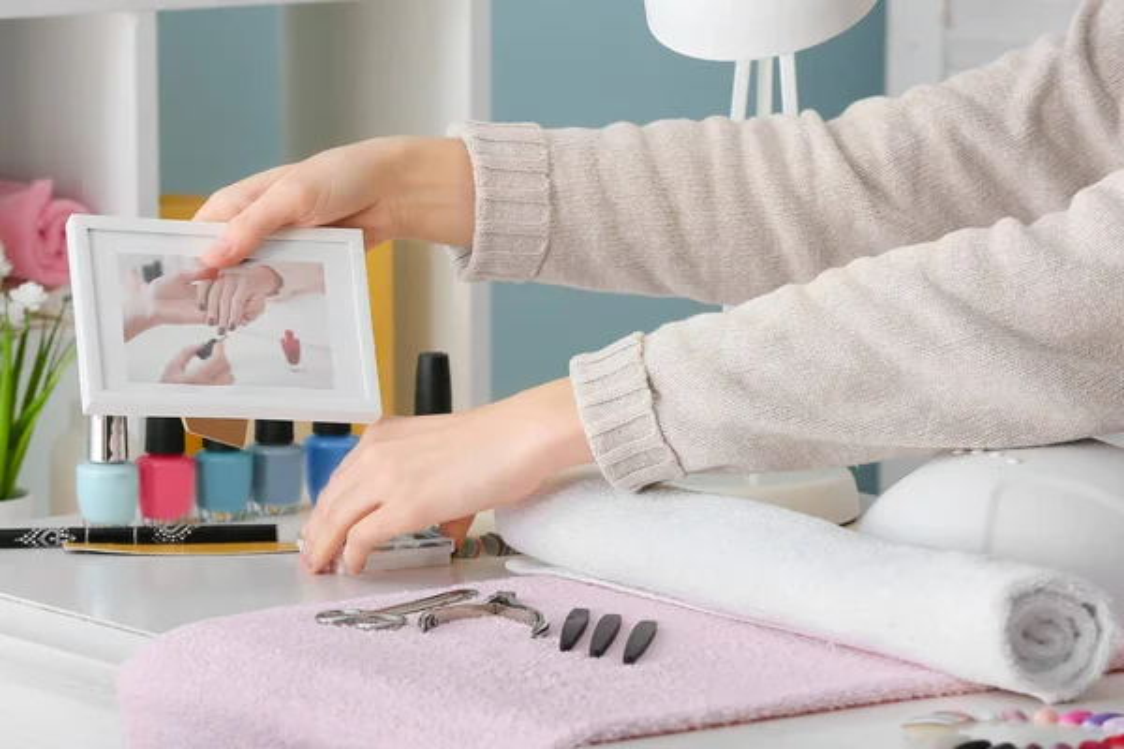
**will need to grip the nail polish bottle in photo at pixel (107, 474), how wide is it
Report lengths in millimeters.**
36mm, roughly.

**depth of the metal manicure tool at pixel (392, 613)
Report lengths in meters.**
The depth is 1.613m.

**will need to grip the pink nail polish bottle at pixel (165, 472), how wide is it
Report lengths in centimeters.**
3.3cm wide.

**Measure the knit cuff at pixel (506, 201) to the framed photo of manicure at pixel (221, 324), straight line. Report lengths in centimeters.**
Approximately 20.1cm.

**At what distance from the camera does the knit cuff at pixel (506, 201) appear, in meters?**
1.871m from the camera.

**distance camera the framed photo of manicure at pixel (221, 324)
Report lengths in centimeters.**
The camera is 178.5cm from the framed photo of manicure at pixel (221, 324).

